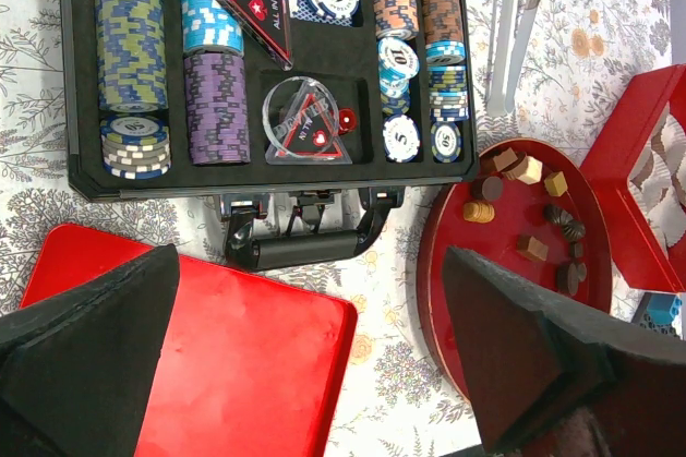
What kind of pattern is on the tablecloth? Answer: Leafy plants and flowers
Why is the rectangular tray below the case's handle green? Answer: It's red, not green.
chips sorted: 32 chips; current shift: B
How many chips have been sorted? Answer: 32 chips
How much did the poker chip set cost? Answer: The photo can't show what the set cost.
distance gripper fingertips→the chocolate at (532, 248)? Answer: 43.5 centimetres
